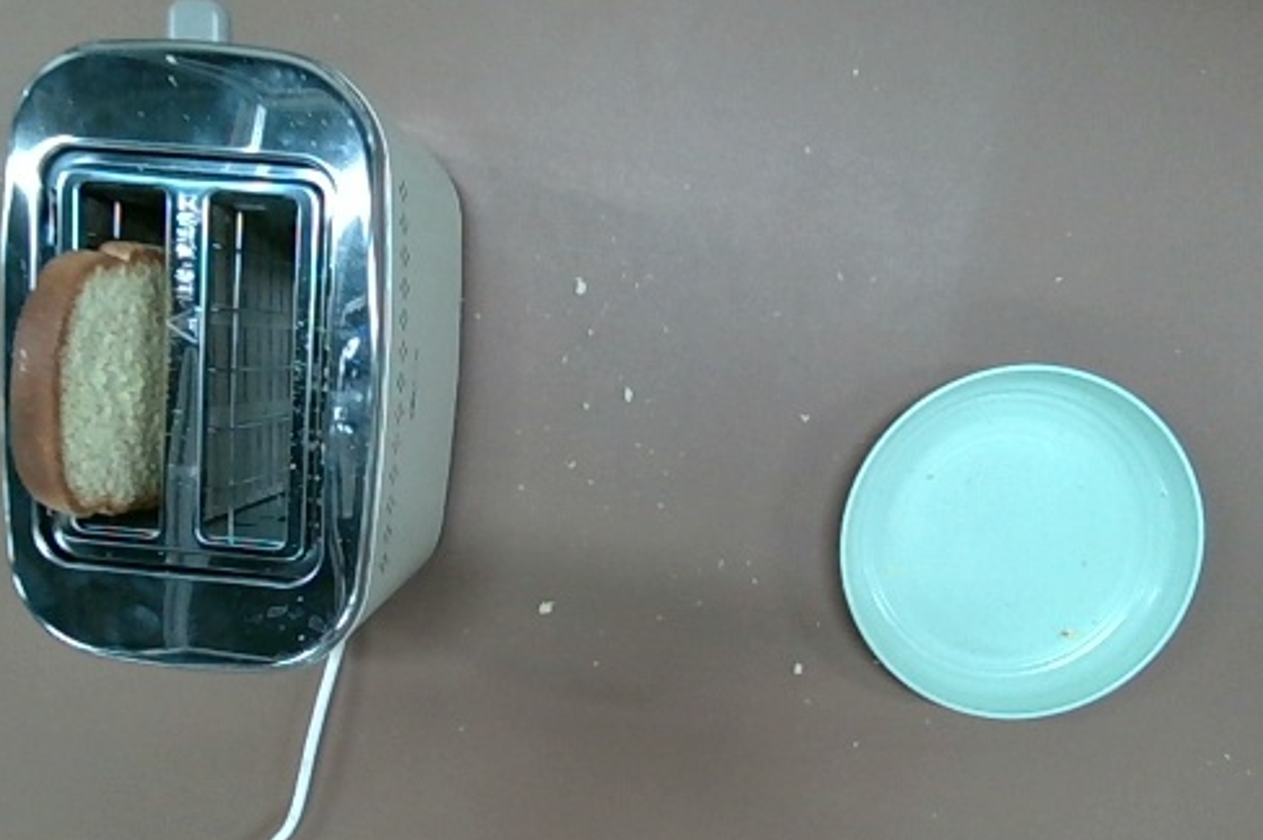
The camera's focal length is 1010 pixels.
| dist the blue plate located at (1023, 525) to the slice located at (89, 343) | 47 cm. |
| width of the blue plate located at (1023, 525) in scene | 20 cm. |
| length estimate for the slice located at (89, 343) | 10 cm. |
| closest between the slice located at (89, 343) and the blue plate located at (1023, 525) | The slice. |
